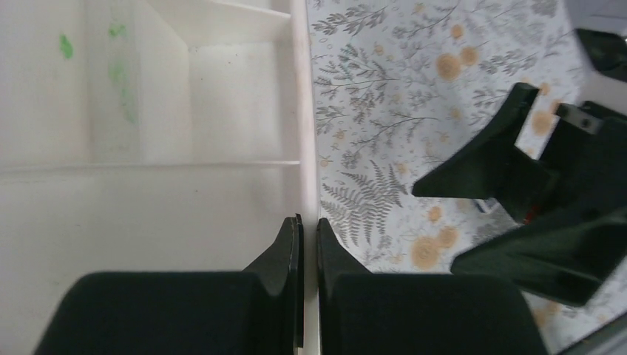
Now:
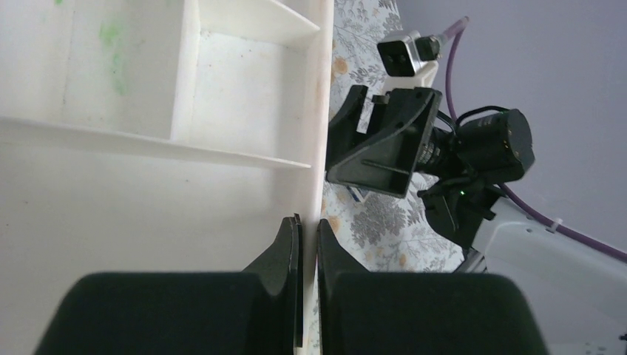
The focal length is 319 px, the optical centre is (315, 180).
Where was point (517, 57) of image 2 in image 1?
out of view
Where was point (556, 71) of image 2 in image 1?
out of view
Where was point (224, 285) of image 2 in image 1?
on the gripper
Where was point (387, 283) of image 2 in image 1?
on the gripper
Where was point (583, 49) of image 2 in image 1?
out of view
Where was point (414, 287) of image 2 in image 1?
on the gripper
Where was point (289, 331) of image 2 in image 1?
on the gripper
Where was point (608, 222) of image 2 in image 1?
out of view
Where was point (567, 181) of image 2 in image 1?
out of view
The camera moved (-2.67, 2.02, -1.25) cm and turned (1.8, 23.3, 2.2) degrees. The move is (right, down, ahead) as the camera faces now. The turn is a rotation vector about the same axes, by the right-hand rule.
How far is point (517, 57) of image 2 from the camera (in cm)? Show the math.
Same point in image 1: out of view, so can't triangulate
Depth ≈ 57.4 cm
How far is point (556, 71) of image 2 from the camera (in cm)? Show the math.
Same point in image 1: out of view, so can't triangulate
Depth ≈ 54.1 cm
